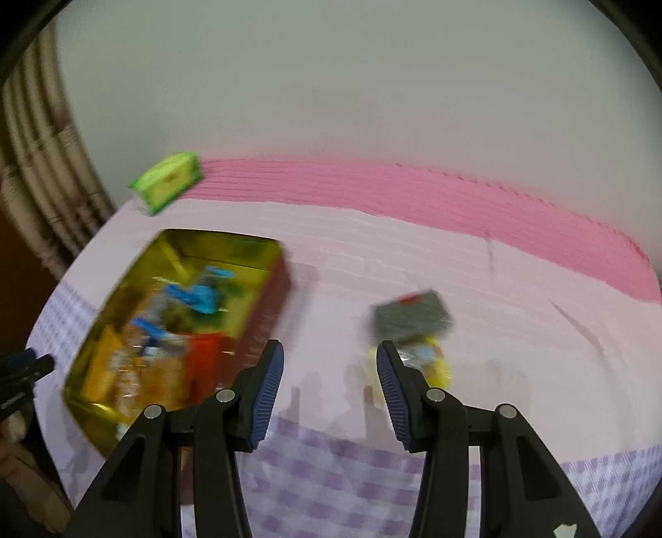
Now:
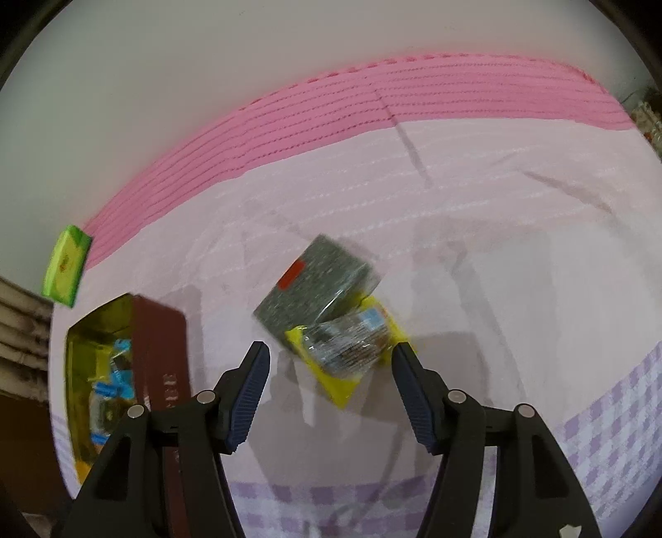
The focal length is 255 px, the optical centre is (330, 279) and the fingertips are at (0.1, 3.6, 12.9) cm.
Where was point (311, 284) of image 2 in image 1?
[419, 312]
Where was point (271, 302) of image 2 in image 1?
[388, 308]
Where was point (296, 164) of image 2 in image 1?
[418, 231]
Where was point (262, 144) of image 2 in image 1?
[397, 203]
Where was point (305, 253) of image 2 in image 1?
[423, 294]
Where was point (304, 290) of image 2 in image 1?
[414, 310]
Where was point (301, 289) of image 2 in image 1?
[412, 309]
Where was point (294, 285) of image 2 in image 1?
[410, 306]
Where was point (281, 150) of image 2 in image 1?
[411, 216]
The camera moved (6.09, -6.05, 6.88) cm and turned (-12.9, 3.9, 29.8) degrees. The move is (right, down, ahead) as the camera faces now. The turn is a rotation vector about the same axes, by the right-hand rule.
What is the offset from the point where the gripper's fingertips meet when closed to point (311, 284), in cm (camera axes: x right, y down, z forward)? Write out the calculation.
In image 1: (419, 312)
Lens distortion: small
Corrected for the turn = (419, 312) rotated by (12.9, -3.9, -29.8) degrees = (392, 213)
Parallax in x = 392 - 311 = 81 px
Pixels from centre = 392 - 330 = 62 px
Depth = (focal length × move right - pixels from centre × move ahead) / parallax = (255 × 6.09 - 62 × 6.88) / 81 = (1552.95 - 426.56) / 81 = 1126.39 / 81 = 13.9 cm
Right of the camera = (x - centre x) × depth / focal length = (311 - 330) × 13.9 / 255 = -1.0 cm
Down from the camera = (y - centre y) × depth / focal length = (284 - 279) × 13.9 / 255 = 0.3 cm
Offset = (right, down, depth) - fingertips = (-1.0, 0.3, 13.9) - (0.1, 3.6, 12.9) = (-1.1, -3.3, 1.0) cm
Would the fingertips close on that exact spot? no
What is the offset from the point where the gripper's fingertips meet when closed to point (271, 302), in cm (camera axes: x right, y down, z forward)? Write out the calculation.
In image 1: (388, 308)
Lens distortion: small
Corrected for the turn = (388, 308) rotated by (12.9, -3.9, -29.8) degrees = (363, 225)
Parallax in x = 363 - 271 = 92 px
Pixels from centre = 363 - 330 = 33 px
Depth = (focal length × move right - pixels from centre × move ahead) / parallax = (255 × 6.09 - 33 × 6.88) / 92 = (1552.95 - 227.04) / 92 = 1325.91 / 92 = 14.4 cm
Right of the camera = (x - centre x) × depth / focal length = (271 - 330) × 14.4 / 255 = -3.3 cm
Down from the camera = (y - centre y) × depth / focal length = (302 - 279) × 14.4 / 255 = 1.3 cm
Offset = (right, down, depth) - fingertips = (-3.3, 1.3, 14.4) - (0.1, 3.6, 12.9) = (-3.4, -2.3, 1.5) cm
Would the fingertips close on that exact spot? no
